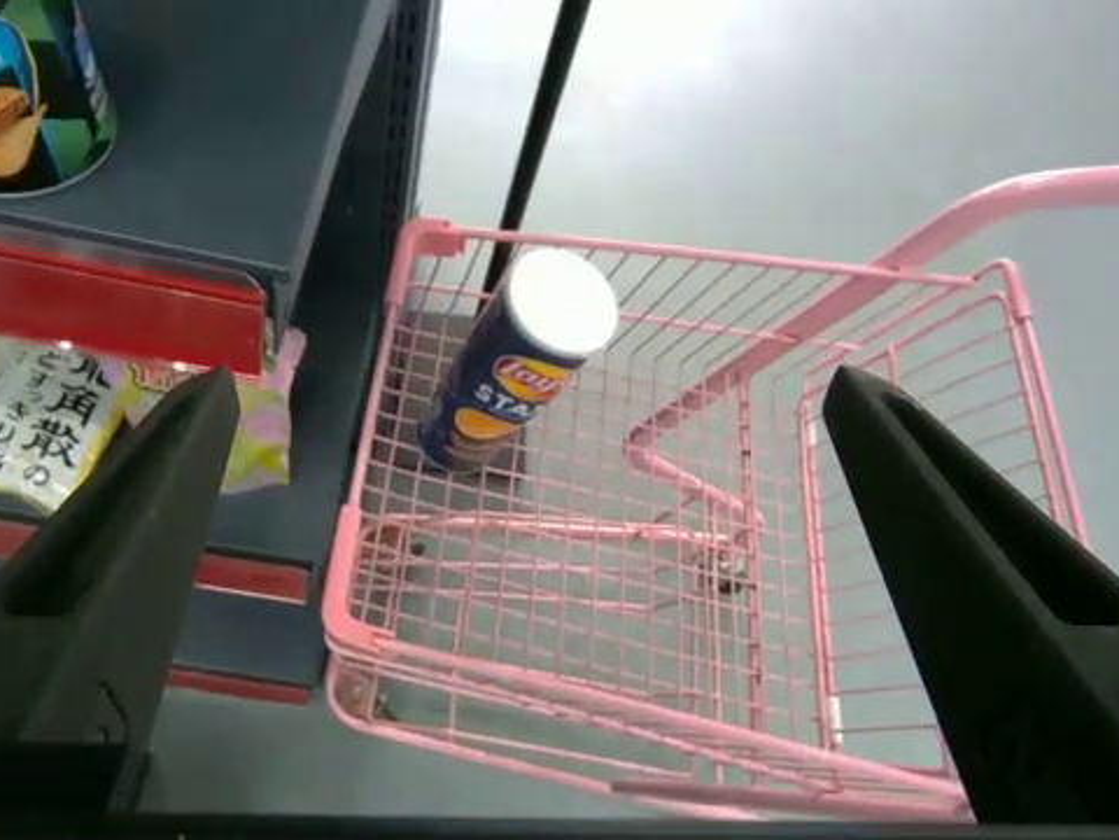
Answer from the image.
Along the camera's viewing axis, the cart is 120 cm out.
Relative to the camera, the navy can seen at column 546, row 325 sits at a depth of 43 cm.
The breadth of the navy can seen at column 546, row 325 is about 6 cm.
